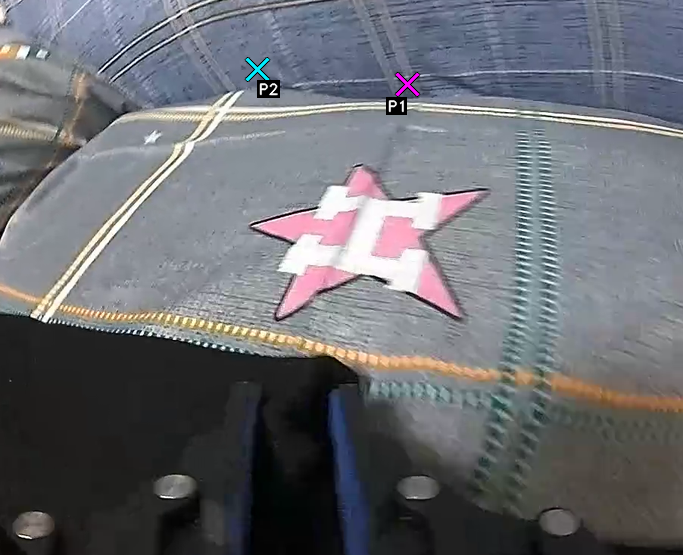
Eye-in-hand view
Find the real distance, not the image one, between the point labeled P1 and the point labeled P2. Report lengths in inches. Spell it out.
Five inches.
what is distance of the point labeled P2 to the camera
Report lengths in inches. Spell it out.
Thirteen inches.
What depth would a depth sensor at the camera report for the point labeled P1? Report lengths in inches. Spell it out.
Twelve inches.
